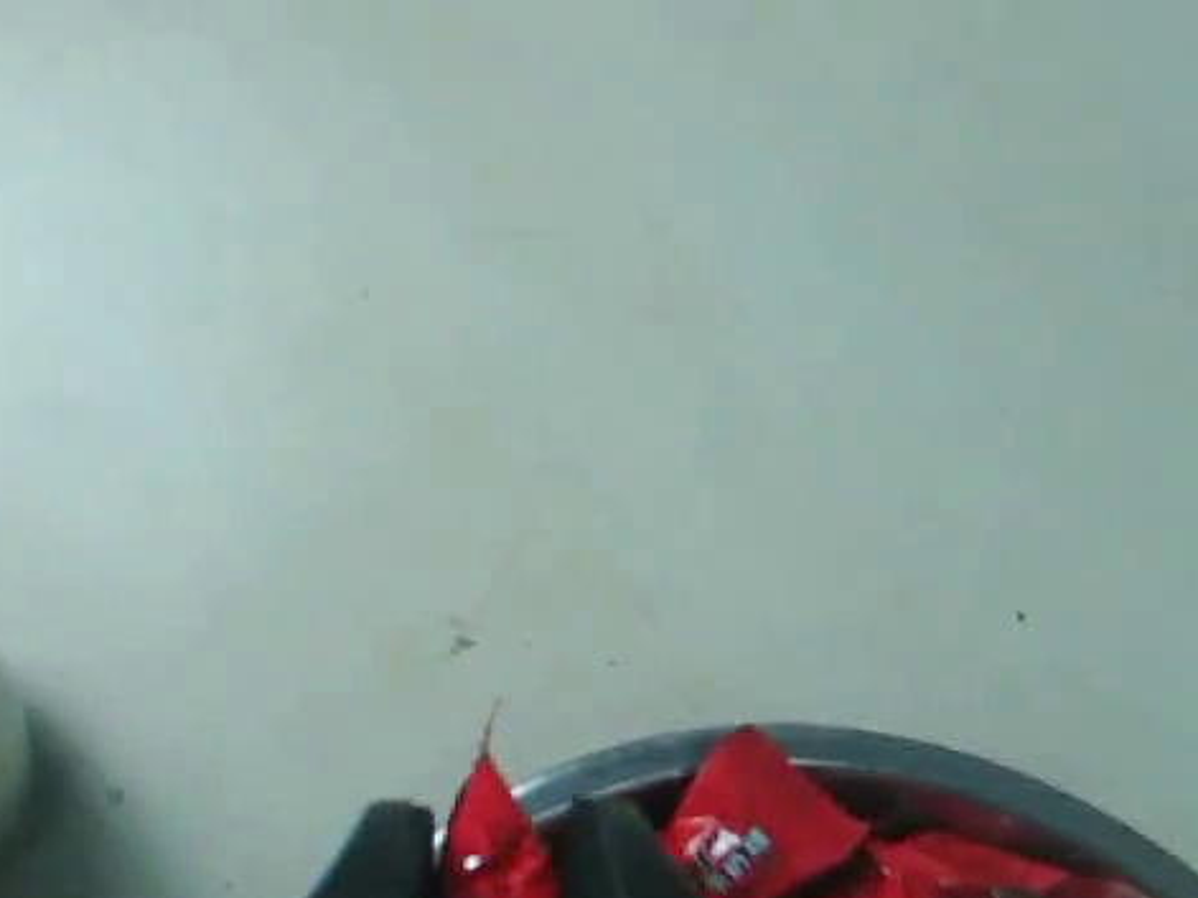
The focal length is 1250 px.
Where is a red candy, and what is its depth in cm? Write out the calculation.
Position in the image: (756, 833)
Endpoints: (698, 777), (804, 883)
Span in pixels = √((804 − 698)² + (883 − 777)²) = 150 px
True span ≈ 2.5 cm
Depth = focal length × true span ÷ span in pixels = 1250 × 2.5 ÷ 150 = 20.8 cm
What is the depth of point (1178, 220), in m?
0.305
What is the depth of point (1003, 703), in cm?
27.2
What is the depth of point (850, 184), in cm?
30.3
